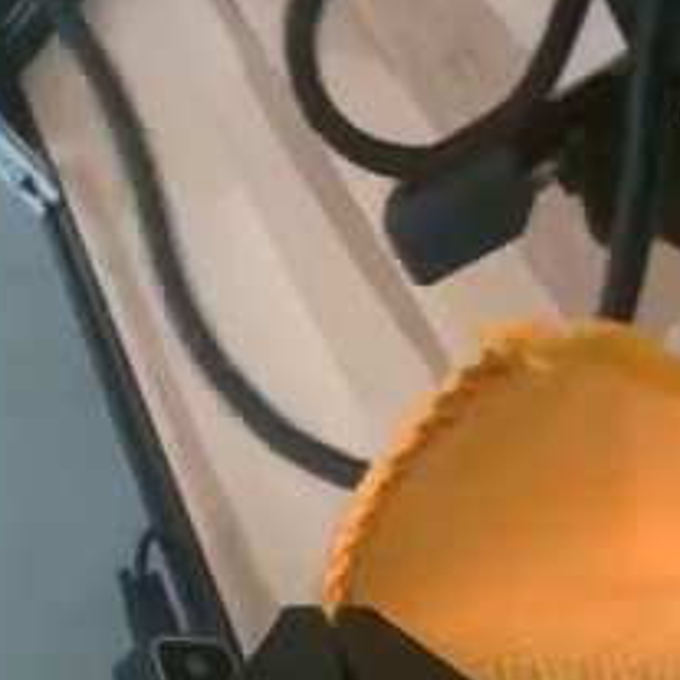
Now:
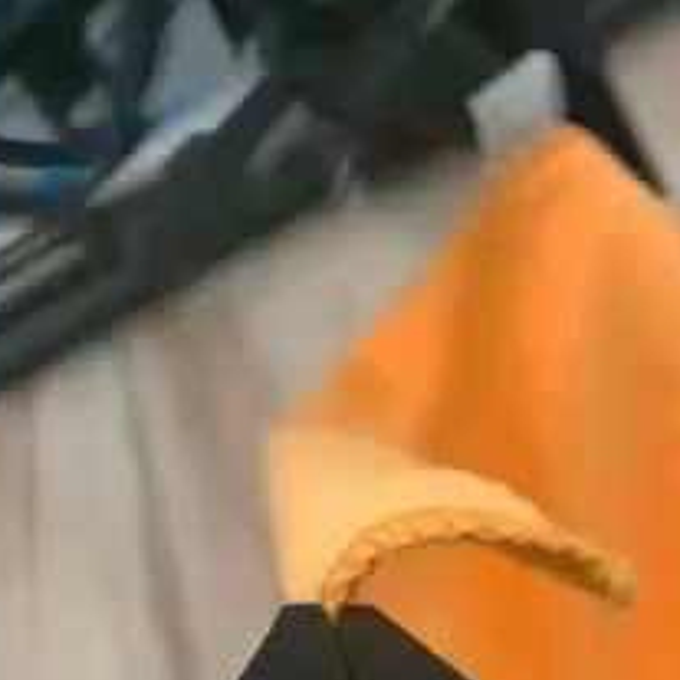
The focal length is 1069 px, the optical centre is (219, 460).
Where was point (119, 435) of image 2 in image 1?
[201, 8]
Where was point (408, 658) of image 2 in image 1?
on the gripper
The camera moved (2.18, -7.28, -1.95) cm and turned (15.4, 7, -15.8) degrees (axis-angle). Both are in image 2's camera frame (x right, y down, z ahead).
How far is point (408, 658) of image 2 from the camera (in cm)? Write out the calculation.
In image 1: it moves with the camera, so can't triangulate
Estimated depth ≈ 9.0 cm
